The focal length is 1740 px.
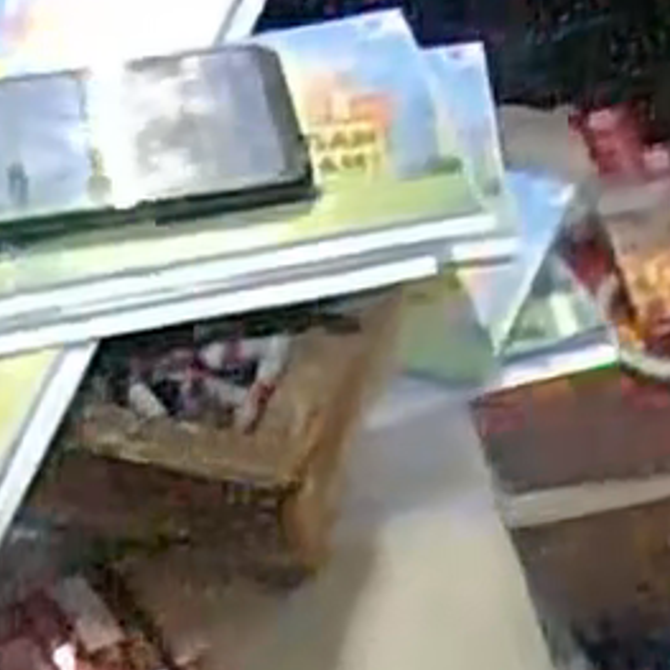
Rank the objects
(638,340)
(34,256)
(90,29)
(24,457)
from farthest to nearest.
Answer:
(638,340)
(90,29)
(34,256)
(24,457)

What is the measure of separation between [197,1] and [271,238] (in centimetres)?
13.2

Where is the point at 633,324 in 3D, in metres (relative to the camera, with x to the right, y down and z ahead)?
(0.171, -0.006, 1.026)

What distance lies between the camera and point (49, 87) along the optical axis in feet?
2.009

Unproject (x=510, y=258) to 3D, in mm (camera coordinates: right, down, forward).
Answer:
(61, -27, 620)

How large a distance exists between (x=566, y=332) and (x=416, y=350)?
5.6cm

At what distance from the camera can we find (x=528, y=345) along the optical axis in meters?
0.606

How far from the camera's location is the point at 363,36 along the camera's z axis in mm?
637

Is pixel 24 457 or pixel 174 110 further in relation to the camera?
pixel 174 110

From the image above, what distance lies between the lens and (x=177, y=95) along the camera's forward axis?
60.2cm

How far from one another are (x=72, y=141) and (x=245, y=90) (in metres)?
0.062

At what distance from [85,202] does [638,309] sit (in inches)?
20.94

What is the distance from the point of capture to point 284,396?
0.531 meters

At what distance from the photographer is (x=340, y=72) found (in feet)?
2.045

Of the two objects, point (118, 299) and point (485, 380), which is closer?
point (118, 299)

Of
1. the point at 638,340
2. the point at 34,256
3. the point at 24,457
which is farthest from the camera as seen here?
the point at 638,340

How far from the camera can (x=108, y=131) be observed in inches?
23.44

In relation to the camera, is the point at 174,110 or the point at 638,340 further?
the point at 638,340

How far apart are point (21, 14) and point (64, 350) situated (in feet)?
0.577

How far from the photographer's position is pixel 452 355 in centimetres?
60.0

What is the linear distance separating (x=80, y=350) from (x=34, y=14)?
175mm

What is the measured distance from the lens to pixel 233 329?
55.6 cm

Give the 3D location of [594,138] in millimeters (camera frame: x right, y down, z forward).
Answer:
(168, -128, 1146)
